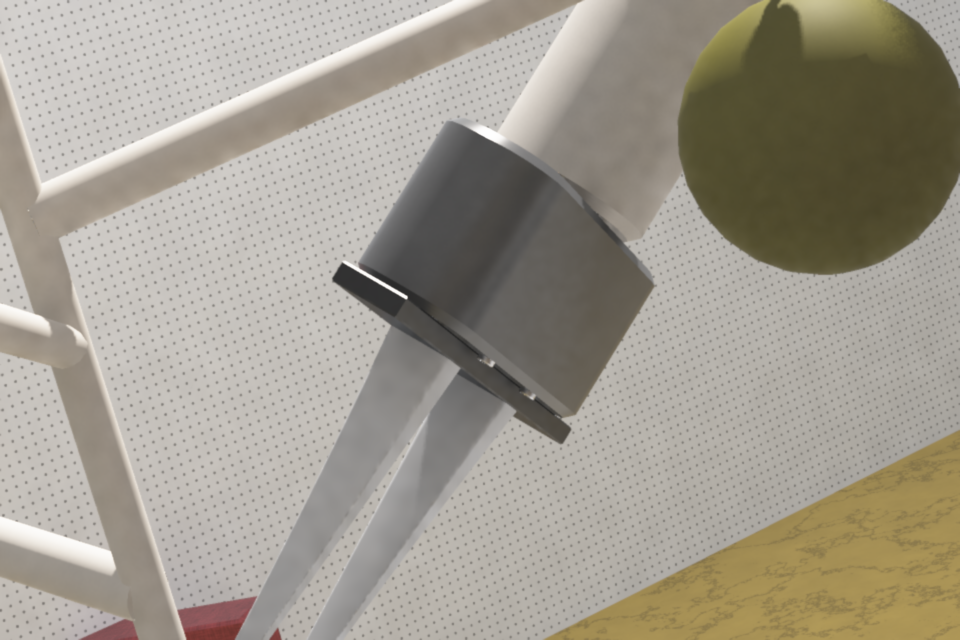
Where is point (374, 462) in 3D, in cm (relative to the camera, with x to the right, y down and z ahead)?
(-2.8, 3.8, 65.7)

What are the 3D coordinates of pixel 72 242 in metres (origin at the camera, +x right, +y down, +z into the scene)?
(-0.478, -0.091, 2.924)

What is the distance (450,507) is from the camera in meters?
3.213

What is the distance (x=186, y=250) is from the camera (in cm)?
300.4

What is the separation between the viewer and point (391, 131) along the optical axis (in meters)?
3.158

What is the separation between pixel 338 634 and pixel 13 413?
2.251 meters

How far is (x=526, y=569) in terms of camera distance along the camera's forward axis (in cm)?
327.9

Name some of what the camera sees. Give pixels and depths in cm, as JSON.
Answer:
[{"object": "ball", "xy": [821, 133], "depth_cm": 53.2}]

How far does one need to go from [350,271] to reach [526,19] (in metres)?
0.117

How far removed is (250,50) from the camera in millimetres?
3048

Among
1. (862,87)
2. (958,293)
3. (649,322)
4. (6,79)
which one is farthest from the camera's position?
(958,293)

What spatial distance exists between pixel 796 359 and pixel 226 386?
35.47 inches

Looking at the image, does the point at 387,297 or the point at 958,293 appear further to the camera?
the point at 958,293

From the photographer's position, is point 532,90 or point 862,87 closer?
point 862,87

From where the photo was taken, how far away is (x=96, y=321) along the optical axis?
9.651 ft

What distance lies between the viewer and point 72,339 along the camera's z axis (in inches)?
19.58

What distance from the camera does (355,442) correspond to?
0.660 m
